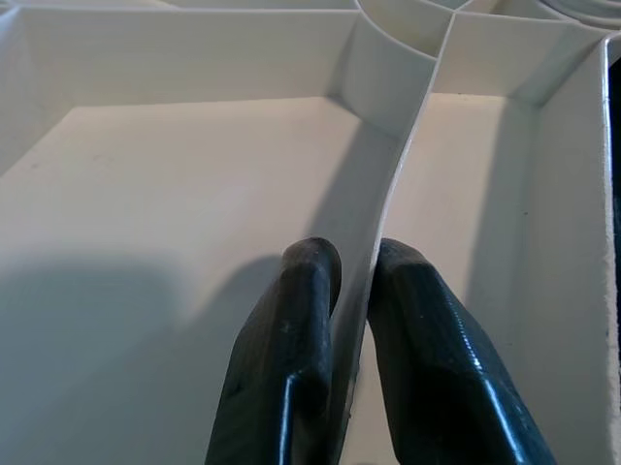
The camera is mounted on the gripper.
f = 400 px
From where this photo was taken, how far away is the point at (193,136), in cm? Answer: 15.6 centimetres
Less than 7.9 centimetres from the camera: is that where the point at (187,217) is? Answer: No
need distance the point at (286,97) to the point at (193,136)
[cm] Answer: 4.5 centimetres
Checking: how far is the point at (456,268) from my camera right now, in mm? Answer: 132 millimetres
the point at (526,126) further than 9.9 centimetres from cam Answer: Yes
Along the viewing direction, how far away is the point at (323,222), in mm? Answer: 135 millimetres
